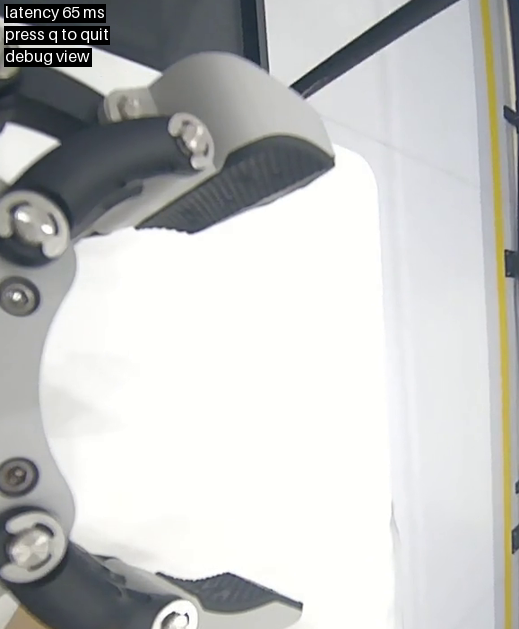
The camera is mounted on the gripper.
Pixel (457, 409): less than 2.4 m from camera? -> Yep.
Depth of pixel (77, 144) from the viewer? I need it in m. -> Roughly 0.07 m.
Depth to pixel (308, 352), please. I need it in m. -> Roughly 0.37 m.
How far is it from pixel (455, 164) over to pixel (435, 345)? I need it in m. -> Roughly 0.80 m.
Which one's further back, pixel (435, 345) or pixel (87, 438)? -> Pixel (435, 345).
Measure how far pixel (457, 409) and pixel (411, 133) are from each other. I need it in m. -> Roughly 1.12 m.
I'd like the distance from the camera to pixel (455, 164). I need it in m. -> Roughly 1.85 m.
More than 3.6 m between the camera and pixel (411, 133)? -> Nope.
